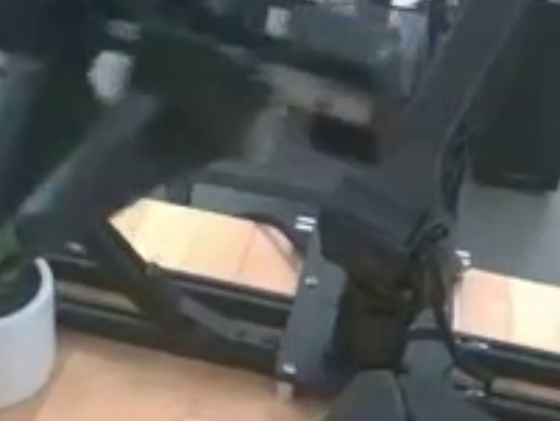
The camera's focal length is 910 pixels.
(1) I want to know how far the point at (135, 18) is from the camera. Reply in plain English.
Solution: It's 28.4 centimetres away.
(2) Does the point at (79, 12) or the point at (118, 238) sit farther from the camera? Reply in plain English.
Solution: My answer is the point at (118, 238).
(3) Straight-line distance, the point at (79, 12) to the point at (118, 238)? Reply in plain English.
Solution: About 35.4 centimetres, straight-line.
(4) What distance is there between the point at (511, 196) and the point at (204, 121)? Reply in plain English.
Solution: approx 256.7 centimetres
